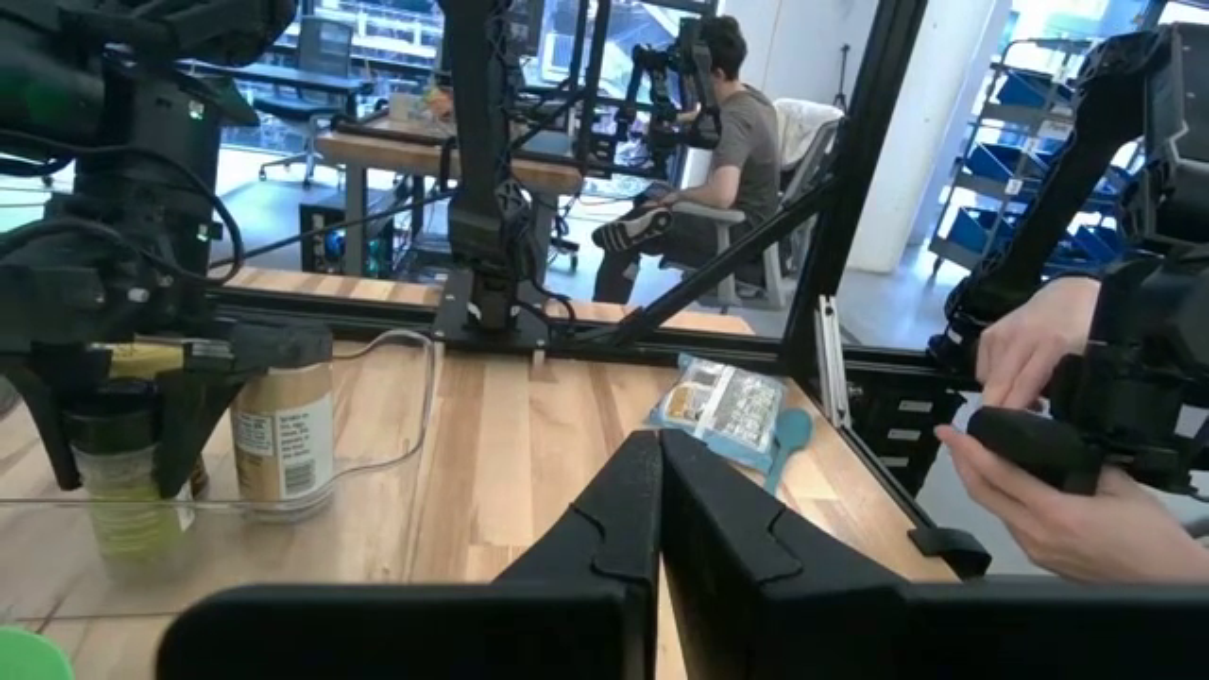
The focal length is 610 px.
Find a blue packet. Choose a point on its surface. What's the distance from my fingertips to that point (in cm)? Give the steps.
Where the fingertips would meet: pixel (665, 453), depth ≈ 11.0 cm
Blue packet: pixel (724, 399), depth ≈ 57.3 cm
Ahead = object depth - fingertip depth = 57.3 - 11.0 = 46.3 cm
Right of the fingertips ≈ 9.8 cm
Down from the fingertips ≈ 3.1 cm
Straight-line distance = √(ahead² + right² + down²) = √(46.3² + 9.8² + 3.1²) = 47.4 cm
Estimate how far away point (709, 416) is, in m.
0.56
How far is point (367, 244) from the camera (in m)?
1.94
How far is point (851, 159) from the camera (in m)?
0.63
